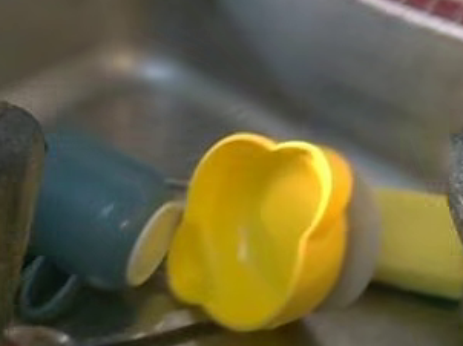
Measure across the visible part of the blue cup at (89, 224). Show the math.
True span ≈ 7.6 cm
Edge pixels: (65, 272), (126, 155)
Span in pixels = √((126 - 65)² + (272 - 155)²) = 132 px
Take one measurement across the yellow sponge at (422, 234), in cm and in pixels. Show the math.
True span ≈ 6.6 cm
Edge pixels: (421, 293), (424, 194)
Span in pixels = √((424 - 421)² + (293 - 194)²) = 99 px
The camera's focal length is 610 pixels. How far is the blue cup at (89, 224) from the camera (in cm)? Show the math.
Depth = focal length · true span / span in pixels = 610 · 7.6 / 132 = 35.1 cm
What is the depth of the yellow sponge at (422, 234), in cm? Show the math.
Depth = focal length · true span / span in pixels = 610 · 6.6 / 99 = 40.7 cm
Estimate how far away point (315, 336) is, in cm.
35.9
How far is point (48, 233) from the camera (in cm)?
35.0
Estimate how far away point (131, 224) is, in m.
0.345
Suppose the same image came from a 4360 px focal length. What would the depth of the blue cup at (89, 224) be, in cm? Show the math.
Depth = focal length · true span / span in pixels = 4360 · 7.6 / 132 = 251.0 cm
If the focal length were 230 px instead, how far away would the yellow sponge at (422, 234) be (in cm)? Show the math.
Depth = focal length · true span / span in pixels = 230 · 6.6 / 99 = 15.3 cm
